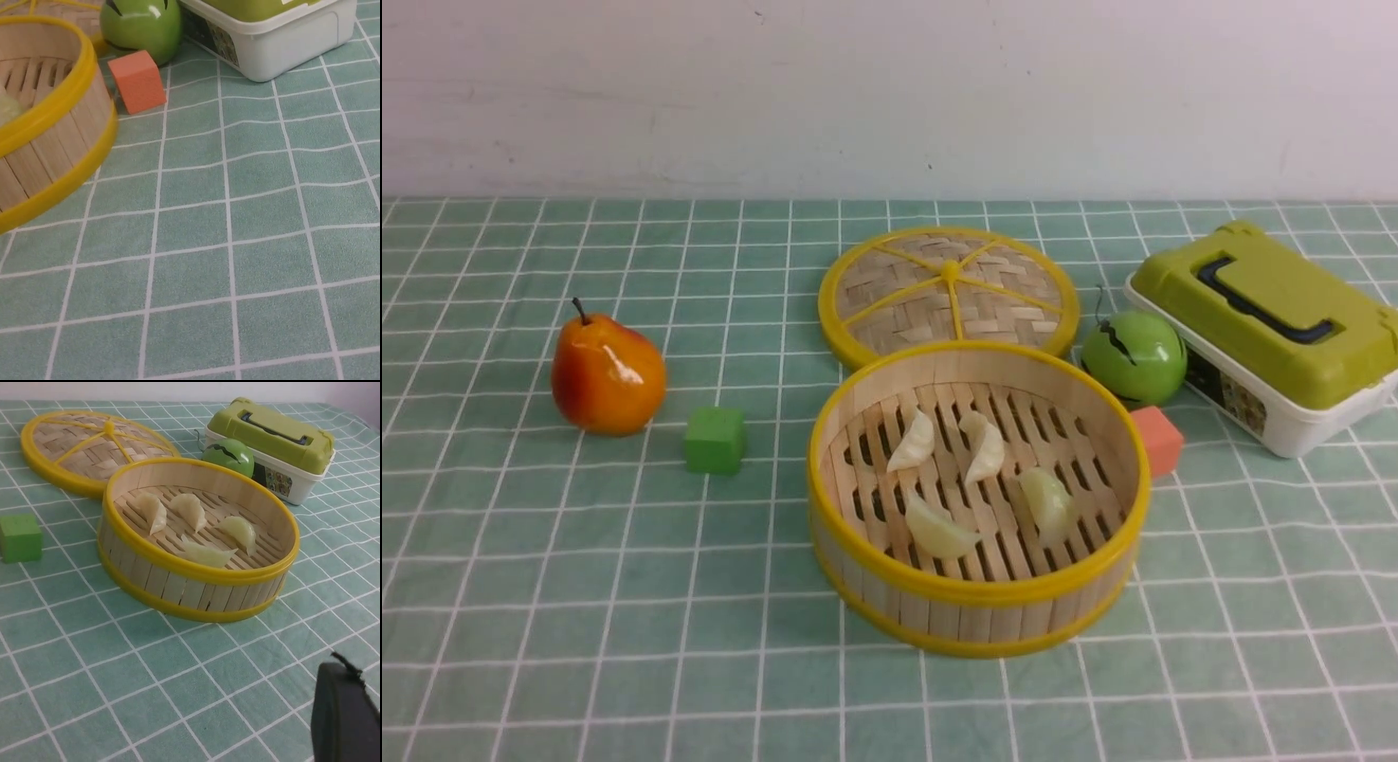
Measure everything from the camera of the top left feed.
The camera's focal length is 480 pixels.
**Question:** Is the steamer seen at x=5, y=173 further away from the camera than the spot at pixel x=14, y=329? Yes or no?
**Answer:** yes

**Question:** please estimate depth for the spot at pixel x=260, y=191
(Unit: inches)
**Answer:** 13 inches

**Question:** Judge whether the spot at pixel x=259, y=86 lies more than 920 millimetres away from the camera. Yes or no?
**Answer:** no

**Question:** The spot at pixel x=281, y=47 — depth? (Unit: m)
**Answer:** 0.41 metres

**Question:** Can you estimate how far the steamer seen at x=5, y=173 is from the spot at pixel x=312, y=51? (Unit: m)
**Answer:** 0.28 metres

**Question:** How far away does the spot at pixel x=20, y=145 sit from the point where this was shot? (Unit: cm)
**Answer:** 32 centimetres

